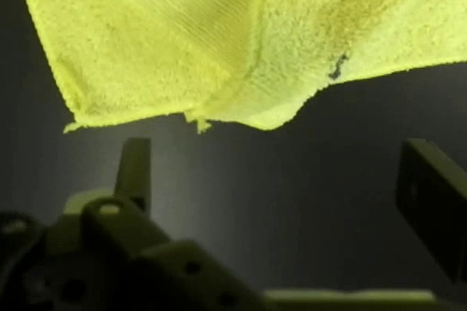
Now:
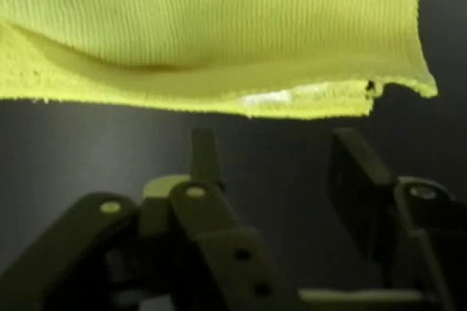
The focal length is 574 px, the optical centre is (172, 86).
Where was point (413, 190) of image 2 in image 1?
on the gripper
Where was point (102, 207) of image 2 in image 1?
on the gripper
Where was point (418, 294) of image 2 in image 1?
on the gripper
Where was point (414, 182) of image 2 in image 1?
on the gripper
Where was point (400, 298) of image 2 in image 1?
on the gripper
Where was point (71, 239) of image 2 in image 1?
on the gripper
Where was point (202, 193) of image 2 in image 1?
on the gripper
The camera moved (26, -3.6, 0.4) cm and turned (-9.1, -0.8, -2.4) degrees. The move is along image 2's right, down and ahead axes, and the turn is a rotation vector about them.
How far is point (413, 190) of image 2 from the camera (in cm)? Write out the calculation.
In image 1: it moves with the camera, so can't triangulate
Depth ≈ 12.8 cm
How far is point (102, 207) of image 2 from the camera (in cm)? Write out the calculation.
In image 1: it moves with the camera, so can't triangulate
Depth ≈ 11.8 cm
